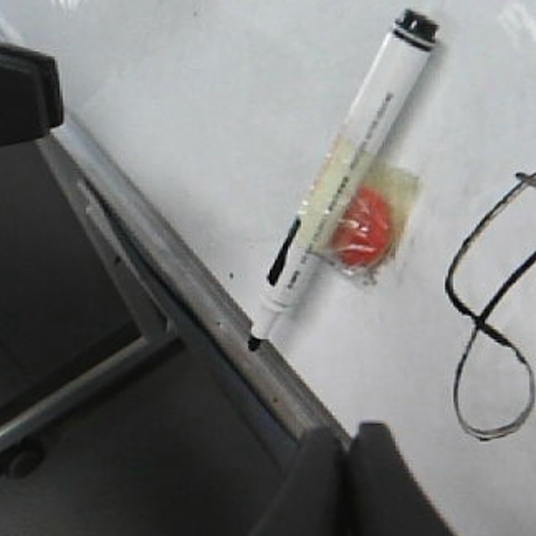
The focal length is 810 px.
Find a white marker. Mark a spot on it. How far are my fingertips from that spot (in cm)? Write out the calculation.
Where the fingertips would meet: pixel (348, 485), depth ≈ 11.7 cm
White marker: pixel (406, 50), depth ≈ 25.9 cm
Ahead = object depth - fingertip depth = 25.9 - 11.7 = 14.2 cm
Right of the fingertips ≈ 1.9 cm
Down from the fingertips ≈ -10.1 cm
Distance = √(ahead² + right² + down²) = √(14.2² + 1.9² + (-10.1)²) = 17.5 cm
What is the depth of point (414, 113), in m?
0.281
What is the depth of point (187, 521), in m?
1.272
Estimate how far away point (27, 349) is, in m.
1.245
